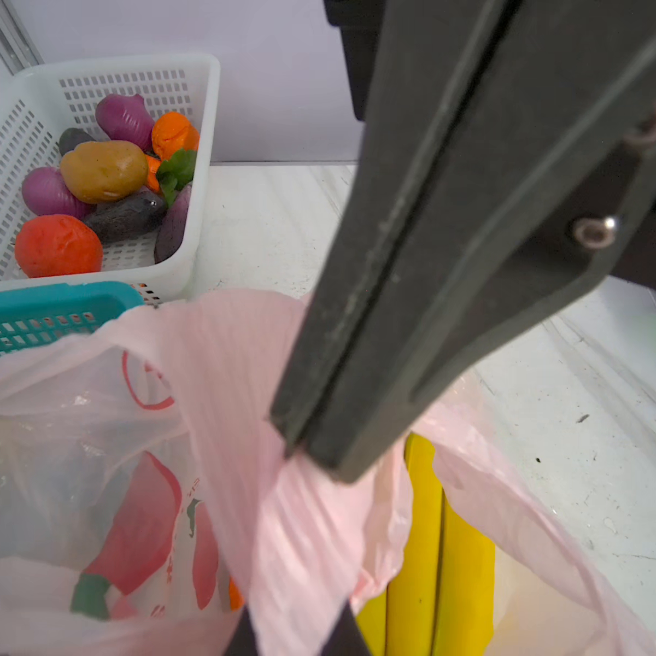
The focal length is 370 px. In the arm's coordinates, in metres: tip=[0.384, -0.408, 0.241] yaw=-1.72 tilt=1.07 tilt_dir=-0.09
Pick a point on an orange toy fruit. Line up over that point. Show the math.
Orange toy fruit: at (56, 244)
Spot straight below the gripper: (327, 574)
Error right in the image ≈ -0.244 m
Error up in the image ≈ 0.252 m
Image right, in the arm's axes = (cos(yaw), sin(yaw)) = (cos(-1.72), sin(-1.72)) = (-0.149, -0.989)
Image up, in the arm's axes = (-sin(yaw), cos(yaw)) = (0.989, -0.149)
Move = error right * image right + error up * image up = -0.244 * (-0.149, -0.989) + 0.252 * (0.989, -0.149) = (0.286, 0.204) m
Target = tip + move = (0.384, -0.408) + (0.286, 0.204) = (0.670, -0.204) m
Distance to move = sqrt(0.286^2 + 0.204^2) = 0.351 m
Already lined up (within 0.02 m)? 0.351 >= 0.02, so no
